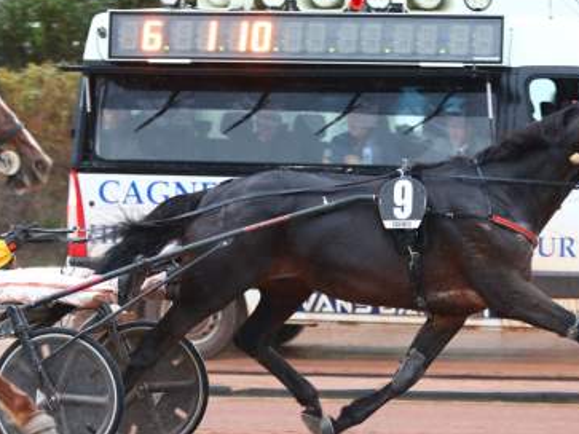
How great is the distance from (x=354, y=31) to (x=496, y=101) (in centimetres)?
116

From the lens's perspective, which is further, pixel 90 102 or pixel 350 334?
pixel 350 334

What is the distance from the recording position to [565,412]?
18.6 m

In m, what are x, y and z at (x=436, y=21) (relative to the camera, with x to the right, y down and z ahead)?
(1.07, -1.43, 21.36)

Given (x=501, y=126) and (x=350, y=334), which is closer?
(x=501, y=126)

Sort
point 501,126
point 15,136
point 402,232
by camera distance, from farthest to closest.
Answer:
point 501,126, point 402,232, point 15,136

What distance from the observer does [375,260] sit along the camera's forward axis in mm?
15236

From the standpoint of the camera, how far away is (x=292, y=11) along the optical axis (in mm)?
21598

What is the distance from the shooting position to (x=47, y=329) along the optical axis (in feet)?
48.6

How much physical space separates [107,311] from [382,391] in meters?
1.49

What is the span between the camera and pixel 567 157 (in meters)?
15.6

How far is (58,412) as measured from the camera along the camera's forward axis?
48.1ft

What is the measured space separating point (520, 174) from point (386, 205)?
37.9 inches

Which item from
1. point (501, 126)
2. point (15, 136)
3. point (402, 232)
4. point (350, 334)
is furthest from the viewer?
point (350, 334)

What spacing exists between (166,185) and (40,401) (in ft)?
23.5

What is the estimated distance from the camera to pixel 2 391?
43.7 feet

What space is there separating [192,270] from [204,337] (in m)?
7.16

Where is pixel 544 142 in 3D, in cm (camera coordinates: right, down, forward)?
(137, -40, 1564)

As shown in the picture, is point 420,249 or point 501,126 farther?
point 501,126

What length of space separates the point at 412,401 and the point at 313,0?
374 cm

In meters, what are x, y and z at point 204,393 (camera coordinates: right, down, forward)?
(-0.45, 0.93, 15.46)

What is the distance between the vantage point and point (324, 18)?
2150 cm

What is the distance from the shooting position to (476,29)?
69.8 ft
